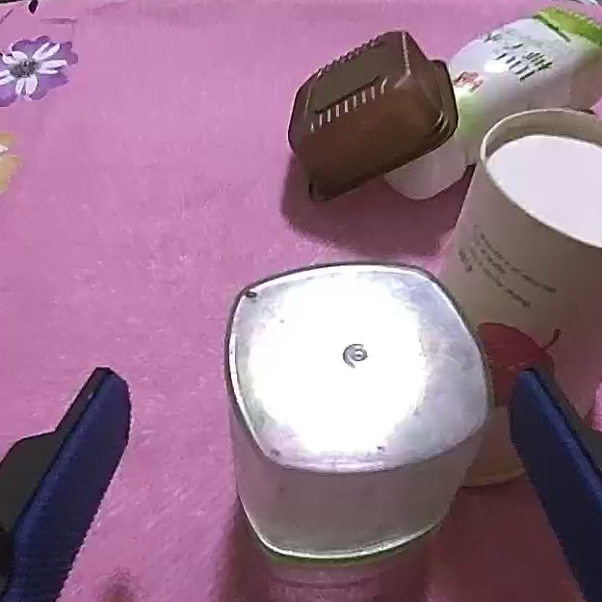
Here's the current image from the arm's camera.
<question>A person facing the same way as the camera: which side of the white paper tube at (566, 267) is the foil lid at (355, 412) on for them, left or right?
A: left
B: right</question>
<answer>A</answer>
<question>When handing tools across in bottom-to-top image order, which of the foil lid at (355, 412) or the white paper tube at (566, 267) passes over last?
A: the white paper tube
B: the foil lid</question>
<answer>A</answer>
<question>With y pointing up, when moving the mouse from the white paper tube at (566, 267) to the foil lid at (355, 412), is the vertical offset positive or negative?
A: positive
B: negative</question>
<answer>B</answer>
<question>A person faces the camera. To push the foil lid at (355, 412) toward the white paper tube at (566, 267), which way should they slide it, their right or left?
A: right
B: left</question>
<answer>B</answer>
